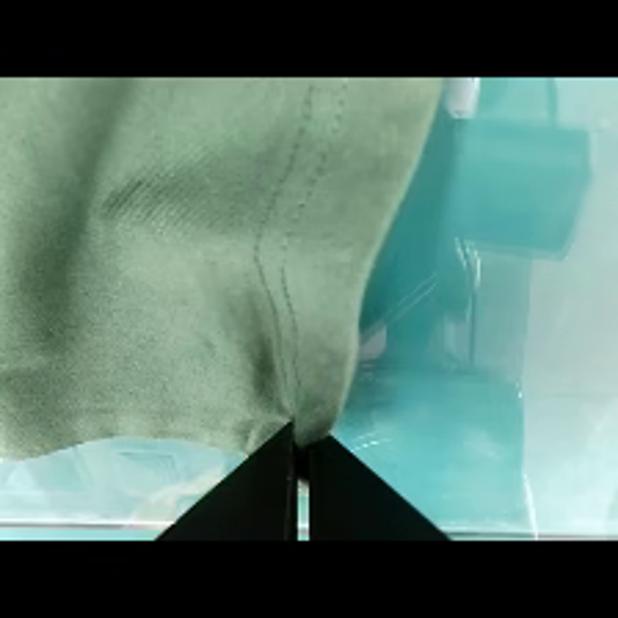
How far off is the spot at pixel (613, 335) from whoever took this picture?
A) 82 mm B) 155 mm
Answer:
B
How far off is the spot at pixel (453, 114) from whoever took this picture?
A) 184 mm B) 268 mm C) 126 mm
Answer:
C
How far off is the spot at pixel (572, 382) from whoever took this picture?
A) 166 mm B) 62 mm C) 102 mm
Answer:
A
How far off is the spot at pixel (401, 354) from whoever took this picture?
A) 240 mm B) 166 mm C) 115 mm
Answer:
B
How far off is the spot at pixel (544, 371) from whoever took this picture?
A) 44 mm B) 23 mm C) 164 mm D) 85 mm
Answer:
C
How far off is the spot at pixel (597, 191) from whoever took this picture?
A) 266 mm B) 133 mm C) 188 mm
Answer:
B
